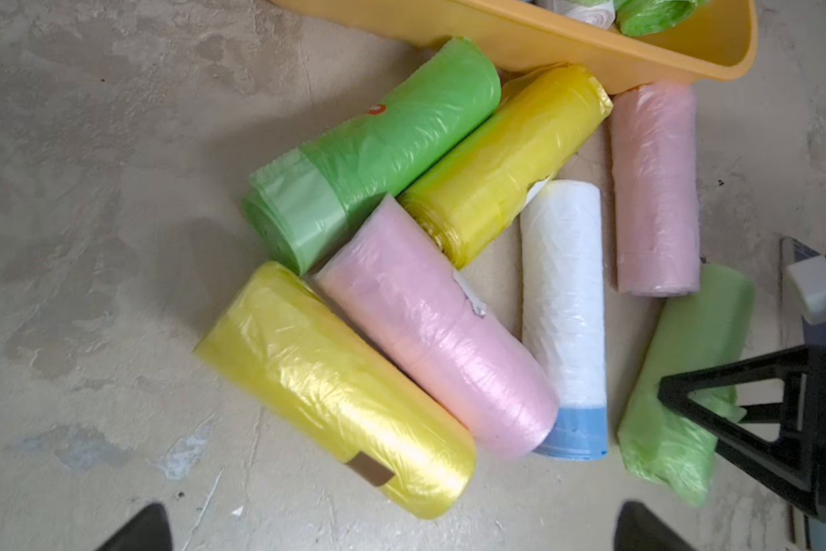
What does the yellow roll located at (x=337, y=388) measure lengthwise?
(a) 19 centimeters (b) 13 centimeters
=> (b) 13 centimeters
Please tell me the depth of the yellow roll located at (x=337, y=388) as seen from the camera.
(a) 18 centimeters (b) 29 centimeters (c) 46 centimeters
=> (a) 18 centimeters
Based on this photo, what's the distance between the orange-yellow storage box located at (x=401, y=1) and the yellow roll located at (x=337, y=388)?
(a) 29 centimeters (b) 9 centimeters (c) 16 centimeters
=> (c) 16 centimeters
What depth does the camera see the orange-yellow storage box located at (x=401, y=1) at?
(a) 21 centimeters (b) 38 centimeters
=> (a) 21 centimeters
